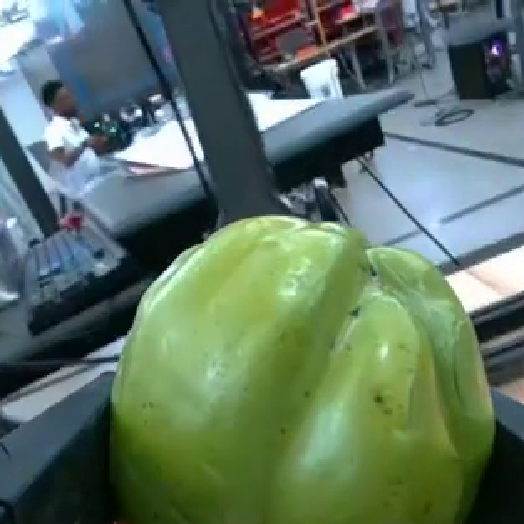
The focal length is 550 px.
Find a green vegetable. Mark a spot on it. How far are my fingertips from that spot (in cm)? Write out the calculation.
Where the fingertips would meet: pixel (281, 401), depth: about 10.9 cm
Green vegetable: pixel (305, 410), depth: about 7.7 cm
Ahead = object depth - fingertip depth = 7.7 - 10.9 = -3.2 cm
Right of the fingertips: about 0.0 cm
Down from the fingertips: about -0.4 cm
Distance = sqrt(ahead^2 + right^2 + down^2) = sqrt((-3.2)^2 + 0.0^2 + (-0.4)^2) = 3.2 cm
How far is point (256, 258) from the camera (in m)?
0.082
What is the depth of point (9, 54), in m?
4.281
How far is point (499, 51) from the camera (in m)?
4.271
